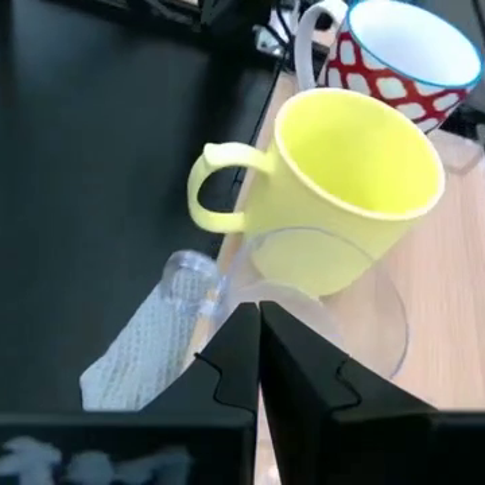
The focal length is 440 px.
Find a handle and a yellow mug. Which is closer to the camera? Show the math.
Handle: pixel (221, 155), depth ≈ 20.2 cm
Yellow mug: pixel (350, 174), depth ≈ 25.0 cm
Comparison: 20.2 < 25.0
Closer: handle
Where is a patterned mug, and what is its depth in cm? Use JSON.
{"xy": [404, 59], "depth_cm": 22.9}
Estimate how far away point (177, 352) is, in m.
0.343
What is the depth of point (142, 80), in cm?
55.3
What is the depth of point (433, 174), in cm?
21.0
